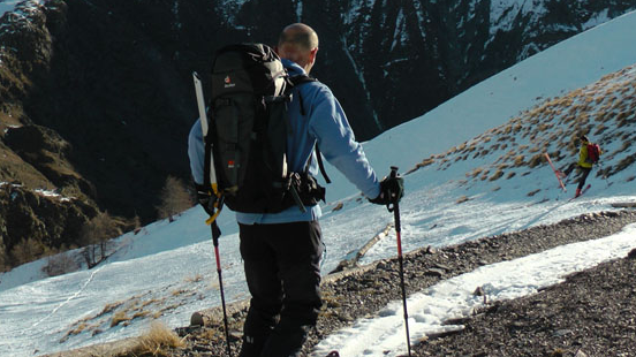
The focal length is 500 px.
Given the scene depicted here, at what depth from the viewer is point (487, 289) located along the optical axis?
22.4 feet

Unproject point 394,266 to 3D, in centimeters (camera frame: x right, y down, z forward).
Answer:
(130, 149, 831)

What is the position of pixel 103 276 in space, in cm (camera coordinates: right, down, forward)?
(-911, 422, 2187)

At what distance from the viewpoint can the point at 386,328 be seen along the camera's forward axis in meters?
5.91

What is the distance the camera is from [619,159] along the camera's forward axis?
16.5m

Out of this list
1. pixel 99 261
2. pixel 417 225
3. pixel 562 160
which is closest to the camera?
pixel 417 225

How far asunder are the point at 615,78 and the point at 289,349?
29.2 meters

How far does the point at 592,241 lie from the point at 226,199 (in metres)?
7.74

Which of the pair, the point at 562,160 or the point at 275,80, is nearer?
the point at 275,80

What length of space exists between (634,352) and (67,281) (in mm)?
23704

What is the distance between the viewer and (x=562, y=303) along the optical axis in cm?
535

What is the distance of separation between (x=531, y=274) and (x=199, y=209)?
165ft

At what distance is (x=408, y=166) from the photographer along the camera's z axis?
3524 cm

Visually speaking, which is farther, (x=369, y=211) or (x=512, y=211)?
(x=369, y=211)

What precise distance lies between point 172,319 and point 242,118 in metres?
6.66

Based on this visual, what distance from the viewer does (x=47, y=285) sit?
23.0 metres

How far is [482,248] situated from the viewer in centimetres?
962

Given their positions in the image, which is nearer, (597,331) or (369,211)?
(597,331)

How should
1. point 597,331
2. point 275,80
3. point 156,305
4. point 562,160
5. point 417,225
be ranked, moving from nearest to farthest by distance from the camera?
point 275,80 → point 597,331 → point 156,305 → point 417,225 → point 562,160

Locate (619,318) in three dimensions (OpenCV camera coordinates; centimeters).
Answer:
(290, 134, 455)

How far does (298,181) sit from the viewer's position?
361cm

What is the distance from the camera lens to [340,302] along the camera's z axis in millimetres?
6948

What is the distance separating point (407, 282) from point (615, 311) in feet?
10.8
